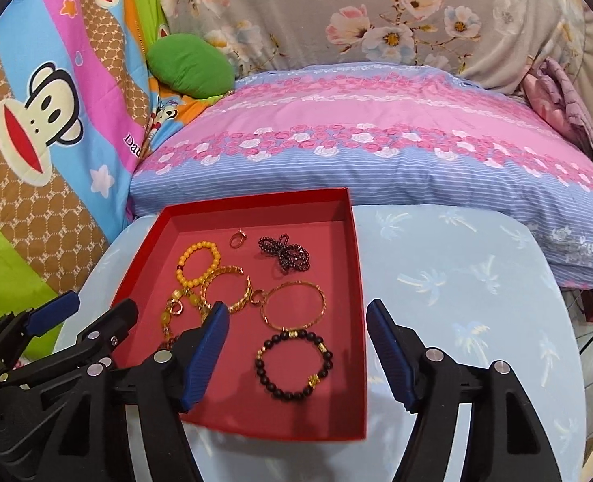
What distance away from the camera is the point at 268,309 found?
0.23 meters

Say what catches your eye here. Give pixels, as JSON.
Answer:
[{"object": "black bead bracelet", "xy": [294, 366]}]

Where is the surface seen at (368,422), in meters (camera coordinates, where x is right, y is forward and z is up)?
(0.054, 0.147, -0.137)

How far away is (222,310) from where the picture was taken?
0.11m

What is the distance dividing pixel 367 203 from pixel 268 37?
2.965 ft

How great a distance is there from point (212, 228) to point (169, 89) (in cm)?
66.3

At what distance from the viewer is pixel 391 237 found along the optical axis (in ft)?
0.89

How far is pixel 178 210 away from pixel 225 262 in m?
0.10

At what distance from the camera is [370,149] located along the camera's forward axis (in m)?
0.35

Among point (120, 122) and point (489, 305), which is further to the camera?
point (120, 122)

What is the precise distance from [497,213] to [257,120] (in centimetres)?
49.0

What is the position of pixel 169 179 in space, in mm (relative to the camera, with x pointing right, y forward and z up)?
(-222, 391, 108)

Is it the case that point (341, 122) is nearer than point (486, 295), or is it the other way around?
point (486, 295)

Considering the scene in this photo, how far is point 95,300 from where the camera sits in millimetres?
267

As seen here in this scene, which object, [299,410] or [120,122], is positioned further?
[120,122]

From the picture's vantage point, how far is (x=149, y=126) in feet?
1.65

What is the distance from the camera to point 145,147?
0.47 m

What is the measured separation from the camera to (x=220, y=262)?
0.28 metres
